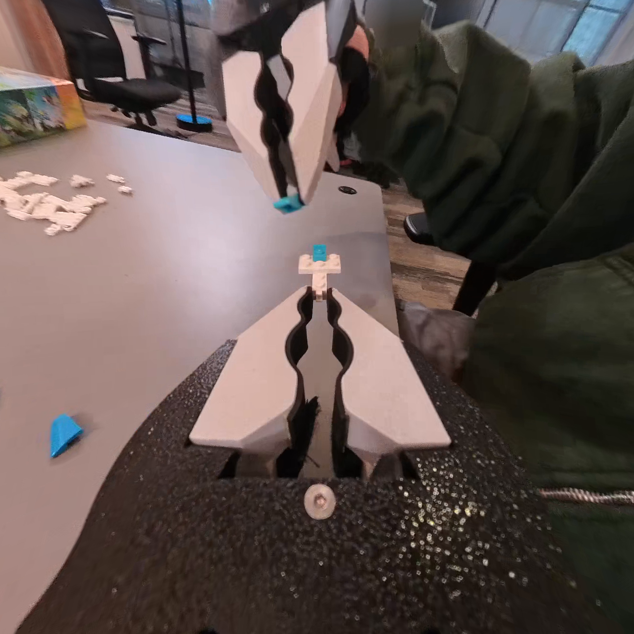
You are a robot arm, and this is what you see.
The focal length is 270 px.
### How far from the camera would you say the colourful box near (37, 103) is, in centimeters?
40.1 cm, roughly.

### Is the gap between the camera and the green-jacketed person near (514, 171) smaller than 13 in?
Yes

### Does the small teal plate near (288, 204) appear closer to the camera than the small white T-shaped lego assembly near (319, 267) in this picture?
Yes

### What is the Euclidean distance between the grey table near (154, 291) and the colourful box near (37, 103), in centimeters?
Around 44.7 cm, point to point.

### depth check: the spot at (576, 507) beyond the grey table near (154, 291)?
No

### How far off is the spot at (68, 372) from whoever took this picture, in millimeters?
Close to 167 mm.

